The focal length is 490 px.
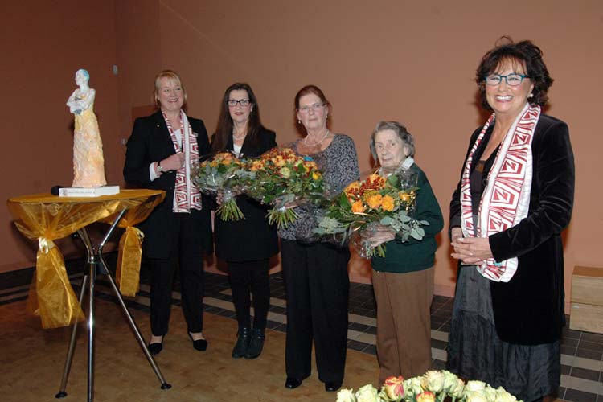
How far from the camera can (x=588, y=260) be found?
399cm

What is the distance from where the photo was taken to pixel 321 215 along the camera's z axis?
2.25 meters

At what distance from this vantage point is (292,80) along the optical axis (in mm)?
5422

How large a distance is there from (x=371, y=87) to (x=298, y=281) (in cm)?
279

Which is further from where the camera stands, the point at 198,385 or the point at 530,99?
the point at 198,385

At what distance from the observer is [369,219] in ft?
6.68

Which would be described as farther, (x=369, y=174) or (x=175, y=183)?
(x=175, y=183)

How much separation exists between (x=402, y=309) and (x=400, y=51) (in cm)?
305

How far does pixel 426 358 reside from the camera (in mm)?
2395

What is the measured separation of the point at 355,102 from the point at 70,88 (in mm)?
4024

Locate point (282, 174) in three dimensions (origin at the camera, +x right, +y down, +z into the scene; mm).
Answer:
(-89, -126, 2314)

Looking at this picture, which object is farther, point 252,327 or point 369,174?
point 252,327

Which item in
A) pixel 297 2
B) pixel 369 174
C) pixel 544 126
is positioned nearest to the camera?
pixel 544 126

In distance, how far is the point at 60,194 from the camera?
8.29ft

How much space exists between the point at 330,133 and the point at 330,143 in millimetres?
113

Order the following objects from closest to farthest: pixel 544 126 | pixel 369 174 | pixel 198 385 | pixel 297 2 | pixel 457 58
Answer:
pixel 544 126 < pixel 369 174 < pixel 198 385 < pixel 457 58 < pixel 297 2

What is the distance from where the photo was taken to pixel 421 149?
4.69m

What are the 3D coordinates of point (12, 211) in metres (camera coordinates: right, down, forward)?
(-1.39, 0.05, 2.37)

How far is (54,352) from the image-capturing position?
11.4ft

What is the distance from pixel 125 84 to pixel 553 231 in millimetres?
6707

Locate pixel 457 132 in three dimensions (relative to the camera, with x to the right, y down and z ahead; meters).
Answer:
(1.41, -0.62, 4.46)

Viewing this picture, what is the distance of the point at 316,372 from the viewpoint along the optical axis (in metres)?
3.02

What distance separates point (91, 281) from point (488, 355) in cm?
198
